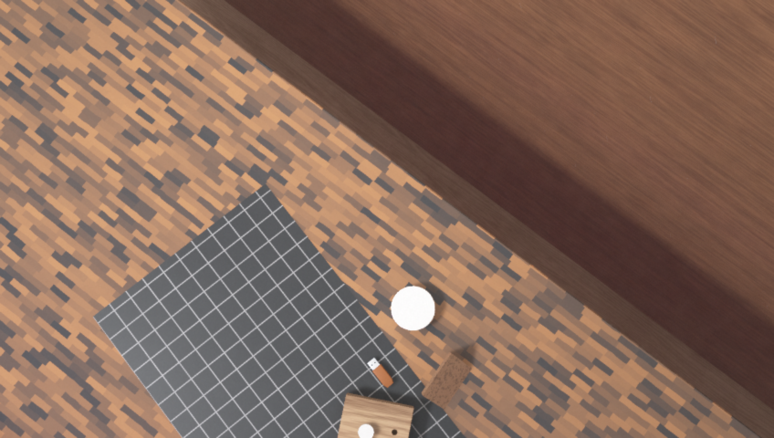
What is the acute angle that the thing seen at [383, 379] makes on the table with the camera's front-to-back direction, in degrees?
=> 38 deg
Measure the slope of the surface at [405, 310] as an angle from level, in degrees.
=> 0 deg
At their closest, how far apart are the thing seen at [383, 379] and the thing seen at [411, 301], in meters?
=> 0.054m
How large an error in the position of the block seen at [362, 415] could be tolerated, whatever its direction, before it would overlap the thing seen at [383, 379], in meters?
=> 0.017m
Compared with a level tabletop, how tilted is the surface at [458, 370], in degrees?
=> 50 deg
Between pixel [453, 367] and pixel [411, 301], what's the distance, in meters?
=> 0.102m
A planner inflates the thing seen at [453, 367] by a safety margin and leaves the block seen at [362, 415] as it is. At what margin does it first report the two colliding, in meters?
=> 0.020m
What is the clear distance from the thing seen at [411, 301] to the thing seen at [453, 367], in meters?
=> 0.047m
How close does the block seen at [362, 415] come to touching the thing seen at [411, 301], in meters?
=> 0.098m
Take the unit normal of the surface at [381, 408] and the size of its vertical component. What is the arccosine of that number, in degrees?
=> 0 deg
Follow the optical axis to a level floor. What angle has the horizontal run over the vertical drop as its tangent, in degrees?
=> 8 deg
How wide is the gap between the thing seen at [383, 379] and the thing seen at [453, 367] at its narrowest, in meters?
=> 0.040m
